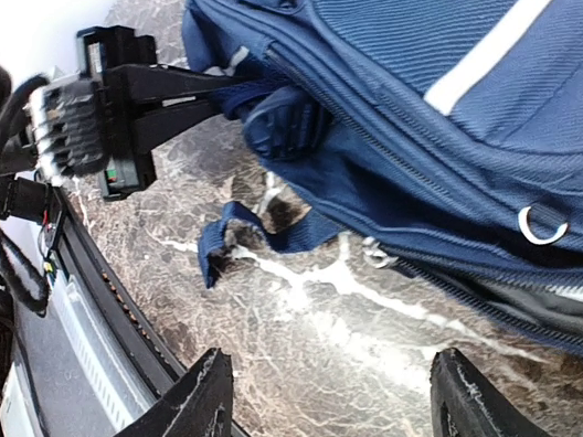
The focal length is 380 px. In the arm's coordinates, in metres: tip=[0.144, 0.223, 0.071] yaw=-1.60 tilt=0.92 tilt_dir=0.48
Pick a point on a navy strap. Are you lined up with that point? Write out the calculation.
Navy strap: pixel (315, 230)
Spot straight below the gripper: (418, 340)
Gap right in the image ≈ -0.052 m
Gap up in the image ≈ 0.054 m
Image right, in the arm's axes = (cos(yaw), sin(yaw)) = (cos(-1.60), sin(-1.60)) = (-0.029, -1.000)
Image up, in the arm's axes = (-sin(yaw), cos(yaw)) = (1.000, -0.029)
Move = gap right · image right + gap up · image up = -0.052 · (-0.029, -1.000) + 0.054 · (1.000, -0.029) = (0.056, 0.050) m
New position = tip + move = (0.144, 0.223) + (0.056, 0.050) = (0.200, 0.273) m
Length of the move = √(0.056² + 0.050²) = 0.075 m
Lined up (within 0.02 m)? 0.075 ≥ 0.02, so no
